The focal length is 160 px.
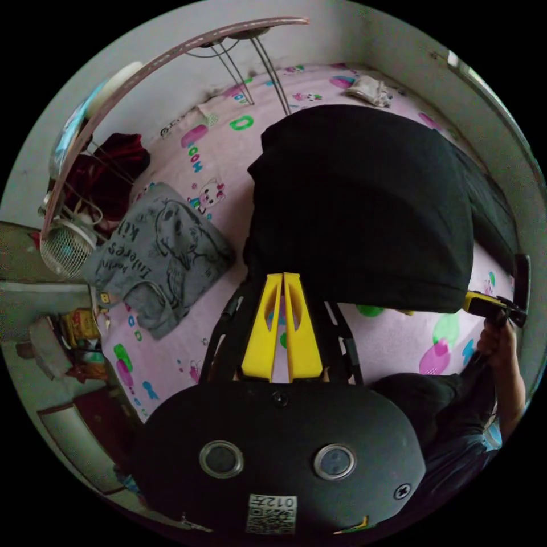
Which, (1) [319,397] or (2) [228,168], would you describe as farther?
(2) [228,168]

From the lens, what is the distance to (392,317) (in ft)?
1.105

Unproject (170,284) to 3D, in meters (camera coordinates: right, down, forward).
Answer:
(-0.288, 0.015, 0.384)

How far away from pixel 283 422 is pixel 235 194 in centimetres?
49.7

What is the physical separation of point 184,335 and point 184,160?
649 millimetres

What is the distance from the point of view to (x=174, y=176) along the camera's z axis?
0.474 m

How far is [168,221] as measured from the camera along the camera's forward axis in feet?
1.109

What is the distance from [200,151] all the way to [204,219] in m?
0.374

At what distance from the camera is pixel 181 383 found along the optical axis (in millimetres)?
430

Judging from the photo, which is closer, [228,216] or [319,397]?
[319,397]

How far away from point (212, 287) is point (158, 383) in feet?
1.633

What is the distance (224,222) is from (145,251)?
24.3cm

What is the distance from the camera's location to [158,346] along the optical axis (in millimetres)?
448

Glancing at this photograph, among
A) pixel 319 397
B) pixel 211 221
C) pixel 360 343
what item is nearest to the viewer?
pixel 319 397

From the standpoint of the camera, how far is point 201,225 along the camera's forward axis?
35.3 cm

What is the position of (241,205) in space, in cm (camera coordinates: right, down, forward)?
(-9.6, -20.2, 41.8)

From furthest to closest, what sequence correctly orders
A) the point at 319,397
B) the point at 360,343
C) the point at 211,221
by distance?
the point at 211,221
the point at 360,343
the point at 319,397

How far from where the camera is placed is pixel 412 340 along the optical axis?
31.9 centimetres

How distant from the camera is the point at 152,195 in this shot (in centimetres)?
32.6

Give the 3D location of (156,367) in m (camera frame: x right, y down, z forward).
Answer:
(-0.455, 0.341, 0.451)

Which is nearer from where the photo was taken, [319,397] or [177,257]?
[319,397]

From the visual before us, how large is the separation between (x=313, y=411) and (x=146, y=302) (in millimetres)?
561

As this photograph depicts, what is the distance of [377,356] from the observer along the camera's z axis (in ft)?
1.117
